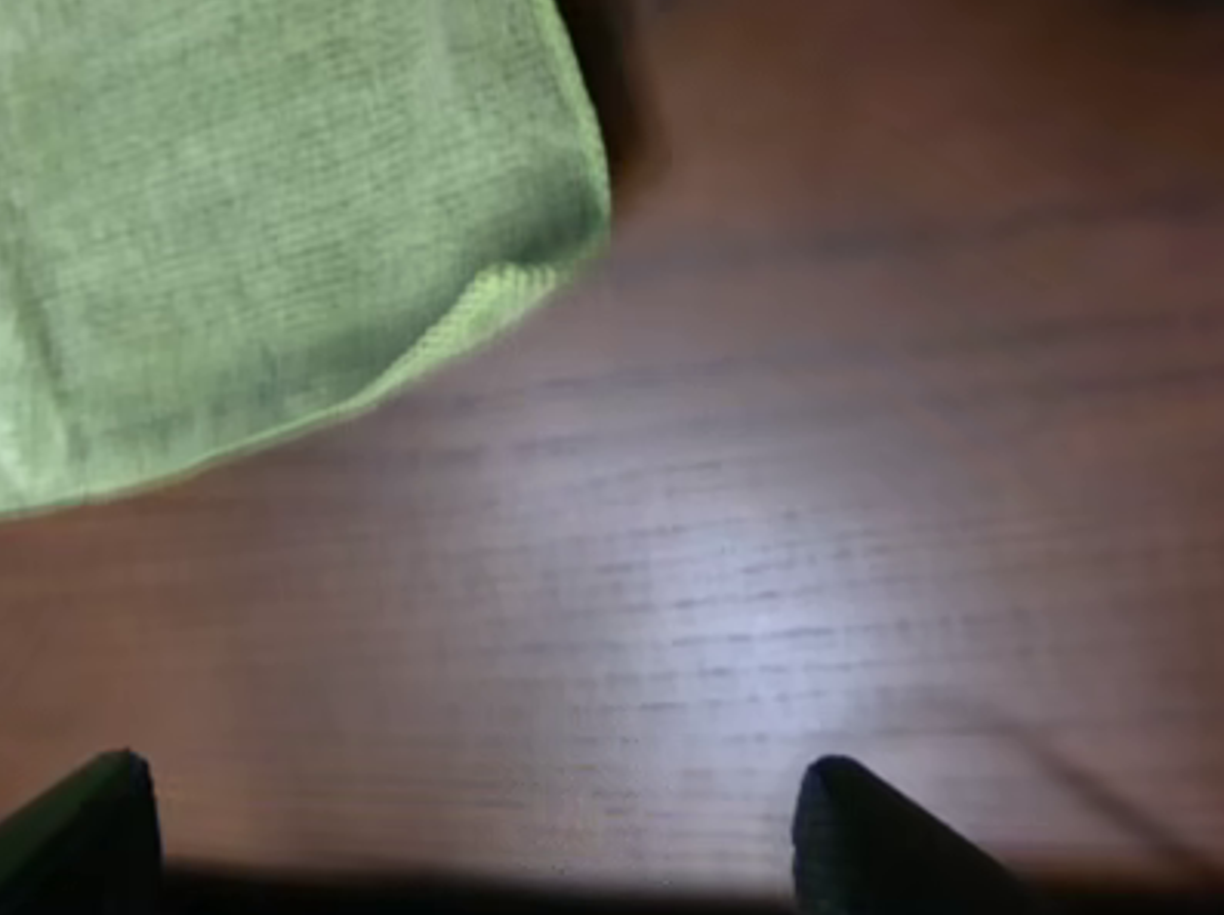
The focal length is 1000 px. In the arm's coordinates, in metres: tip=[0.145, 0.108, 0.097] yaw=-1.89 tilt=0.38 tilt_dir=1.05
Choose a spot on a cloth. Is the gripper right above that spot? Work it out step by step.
Cloth: pixel (75, 189)
Going straight down, the gripper lands at: (681, 464)
Gap right in the picture ≈ -0.137 m
Gap up in the picture ≈ 0.045 m
Picture right, in the arm's axes = (cos(yaw), sin(yaw)) = (cos(-1.89), sin(-1.89)) = (-0.314, -0.949)
Picture up, in the arm's axes = (-sin(yaw), cos(yaw)) = (0.949, -0.314)
Move = gap right × picture right + gap up × picture up = -0.137 × (-0.314, -0.949) + 0.045 × (0.949, -0.314) = (0.086, 0.116) m
New position = tip + move = (0.145, 0.108) + (0.086, 0.116) = (0.231, 0.224) m
Length of the move = √(0.086² + 0.116²) = 0.144 m
Lined up (within 0.02 m)? 0.144 ≥ 0.02, so no
